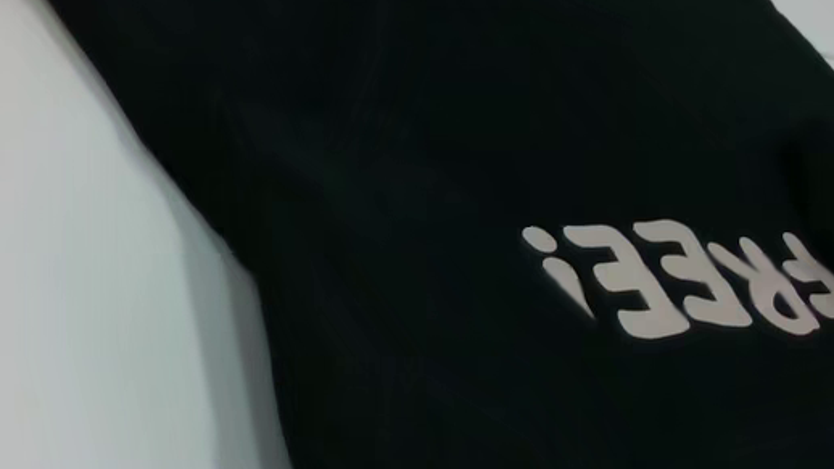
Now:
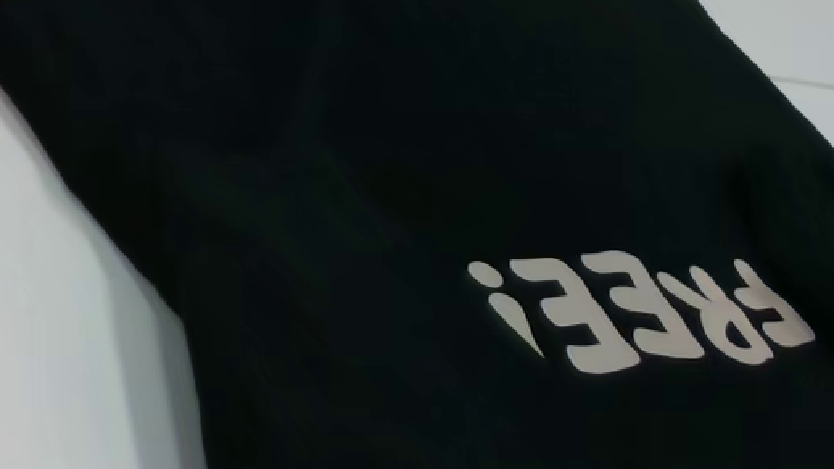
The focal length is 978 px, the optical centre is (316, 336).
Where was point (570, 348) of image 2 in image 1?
[621, 313]
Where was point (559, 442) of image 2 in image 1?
[609, 400]
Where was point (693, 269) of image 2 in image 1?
[743, 241]
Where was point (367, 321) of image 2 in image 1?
[427, 280]
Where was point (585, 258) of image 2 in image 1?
[637, 226]
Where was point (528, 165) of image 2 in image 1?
[582, 135]
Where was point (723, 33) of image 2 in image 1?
[777, 9]
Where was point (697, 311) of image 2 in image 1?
[746, 282]
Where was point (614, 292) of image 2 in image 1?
[665, 260]
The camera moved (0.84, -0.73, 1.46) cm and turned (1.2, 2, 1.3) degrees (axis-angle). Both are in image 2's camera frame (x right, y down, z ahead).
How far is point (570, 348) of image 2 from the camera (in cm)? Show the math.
Match in image 1: (621, 313)
Lens distortion: small
Without the rotation = (621, 313) rotated by (-1.2, -2, -1.3) degrees = (583, 327)
Parallax in y = 327 - 348 = -21 px
Pixels from centre = 327 - 336 = -9 px
Depth = (focal length * move down - pixels from centre * move ahead) / parallax = (978 * (-0.73) - (-9) * 1.46) / (-21) = (-713.94 - (-13.14)) / (-21) = -700.8 / (-21) = 33.4 cm
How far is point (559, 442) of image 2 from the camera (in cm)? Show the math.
Match in image 1: (609, 400)
Lens distortion: small
Without the rotation = (609, 400) rotated by (-1.2, -2, -1.3) degrees = (574, 414)
Parallax in y = 414 - 442 = -28 px
Pixels from centre = 414 - 336 = 78 px
Depth = (focal length * move down - pixels from centre * move ahead) / parallax = (978 * (-0.73) - 78 * 1.46) / (-28) = (-713.94 - 113.88) / (-28) = -827.82 / (-28) = 29.6 cm
